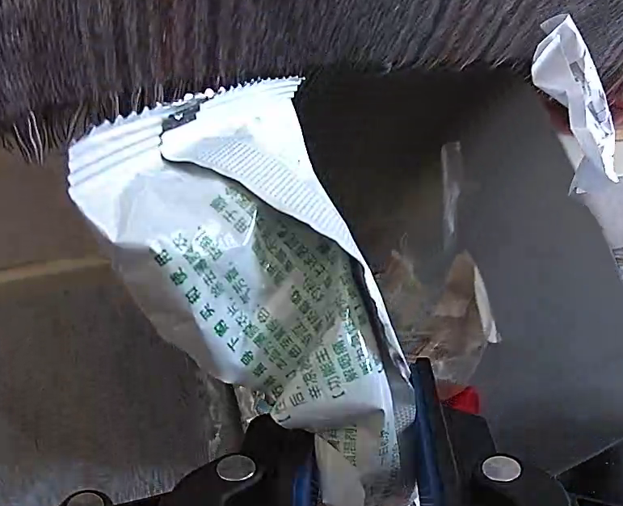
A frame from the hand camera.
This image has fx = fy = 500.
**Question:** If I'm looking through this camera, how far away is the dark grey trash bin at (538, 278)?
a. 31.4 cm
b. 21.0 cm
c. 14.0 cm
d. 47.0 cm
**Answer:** b

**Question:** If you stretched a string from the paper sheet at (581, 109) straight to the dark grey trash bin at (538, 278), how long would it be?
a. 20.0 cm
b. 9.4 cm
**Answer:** b

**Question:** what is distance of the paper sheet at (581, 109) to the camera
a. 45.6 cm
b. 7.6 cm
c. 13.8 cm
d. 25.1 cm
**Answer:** c

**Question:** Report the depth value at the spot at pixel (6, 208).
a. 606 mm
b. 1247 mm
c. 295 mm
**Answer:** c

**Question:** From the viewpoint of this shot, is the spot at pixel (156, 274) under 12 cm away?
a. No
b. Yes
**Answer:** b

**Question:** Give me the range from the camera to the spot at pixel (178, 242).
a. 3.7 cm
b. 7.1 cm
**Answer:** b

